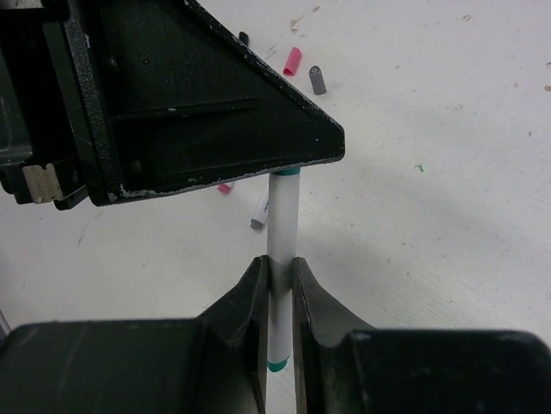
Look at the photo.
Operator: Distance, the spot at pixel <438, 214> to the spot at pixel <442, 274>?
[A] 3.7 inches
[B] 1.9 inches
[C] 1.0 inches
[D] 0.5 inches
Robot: B
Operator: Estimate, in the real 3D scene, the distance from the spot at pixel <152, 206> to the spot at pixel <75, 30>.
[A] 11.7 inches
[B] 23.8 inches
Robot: A
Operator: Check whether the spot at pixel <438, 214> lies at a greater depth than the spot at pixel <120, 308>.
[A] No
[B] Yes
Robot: A
